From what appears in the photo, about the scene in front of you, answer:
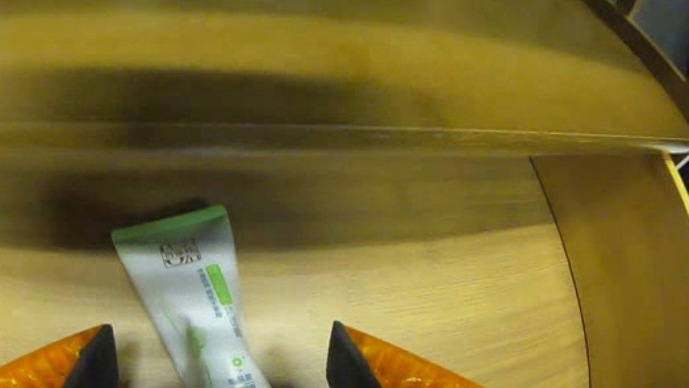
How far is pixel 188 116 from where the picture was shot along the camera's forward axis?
0.303 feet

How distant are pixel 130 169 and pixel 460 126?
0.528 feet

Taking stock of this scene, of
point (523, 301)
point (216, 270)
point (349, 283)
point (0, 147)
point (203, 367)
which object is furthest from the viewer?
point (523, 301)

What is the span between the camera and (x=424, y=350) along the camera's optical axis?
199 mm

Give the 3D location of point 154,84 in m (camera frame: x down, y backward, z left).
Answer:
(-0.031, -0.095, 0.046)

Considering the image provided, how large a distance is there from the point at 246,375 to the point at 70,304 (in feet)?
0.280

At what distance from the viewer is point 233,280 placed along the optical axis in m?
0.173

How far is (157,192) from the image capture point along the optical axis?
19.6 cm

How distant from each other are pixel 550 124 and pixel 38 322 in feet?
0.725

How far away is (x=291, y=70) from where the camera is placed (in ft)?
0.365

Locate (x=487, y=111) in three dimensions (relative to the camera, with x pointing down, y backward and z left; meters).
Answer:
(-0.028, -0.128, -0.046)

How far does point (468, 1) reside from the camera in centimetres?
17.5

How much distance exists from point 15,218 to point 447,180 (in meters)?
0.241

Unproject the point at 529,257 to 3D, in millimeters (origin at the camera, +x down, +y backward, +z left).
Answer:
(45, -250, -117)

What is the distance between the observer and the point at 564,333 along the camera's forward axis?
23.1cm

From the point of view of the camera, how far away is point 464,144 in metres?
0.122

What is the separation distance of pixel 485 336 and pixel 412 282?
0.057 m

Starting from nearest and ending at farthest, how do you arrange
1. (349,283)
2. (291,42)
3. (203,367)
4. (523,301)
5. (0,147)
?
(0,147) → (291,42) → (203,367) → (349,283) → (523,301)

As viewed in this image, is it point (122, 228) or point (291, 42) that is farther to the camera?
point (122, 228)

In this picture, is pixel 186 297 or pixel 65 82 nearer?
pixel 65 82

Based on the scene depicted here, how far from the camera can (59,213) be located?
0.172m

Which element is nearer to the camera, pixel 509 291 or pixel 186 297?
pixel 186 297

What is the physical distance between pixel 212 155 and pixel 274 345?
0.386 feet
